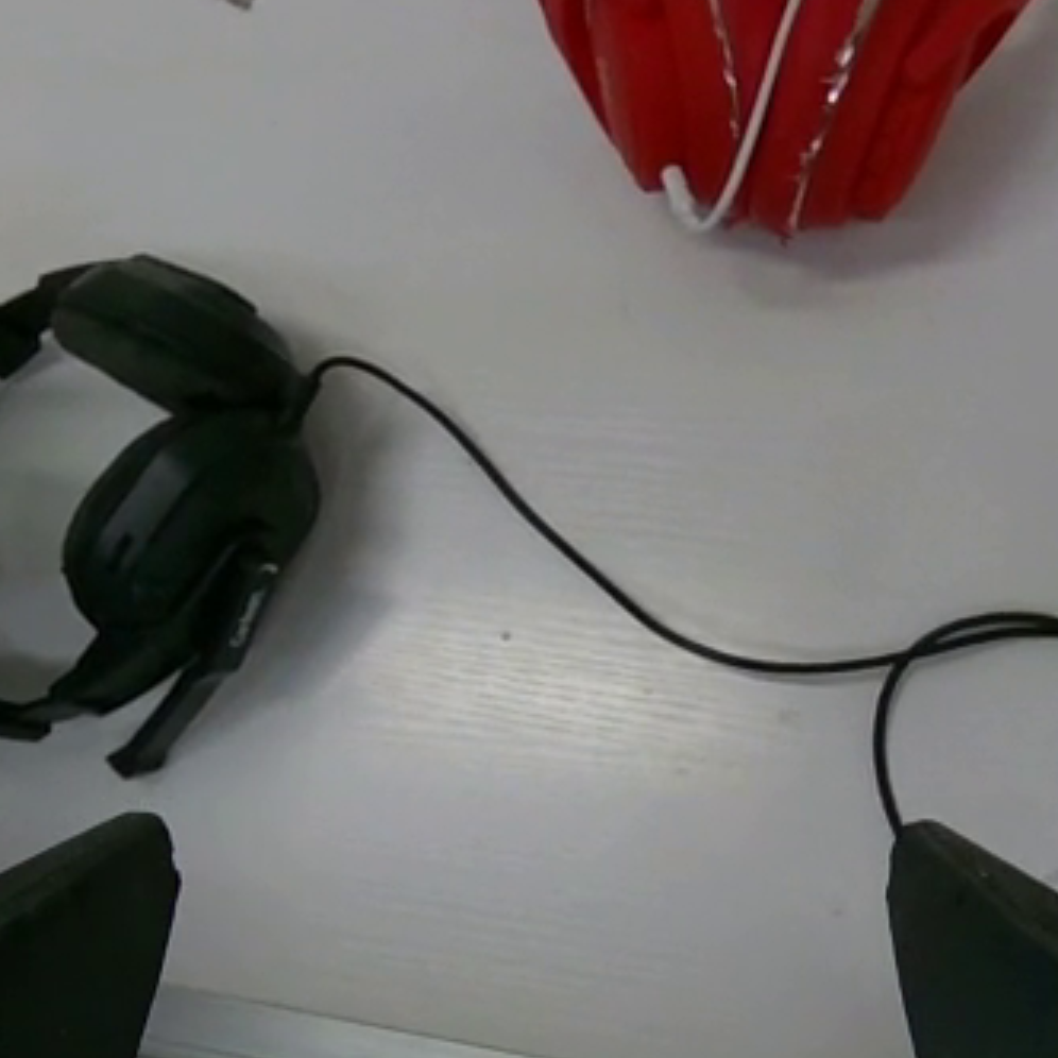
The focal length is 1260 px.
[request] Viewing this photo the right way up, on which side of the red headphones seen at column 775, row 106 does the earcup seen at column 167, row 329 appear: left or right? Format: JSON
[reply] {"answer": "left"}
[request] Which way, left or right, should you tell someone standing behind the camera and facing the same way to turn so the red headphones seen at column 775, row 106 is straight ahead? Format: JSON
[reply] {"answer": "right"}
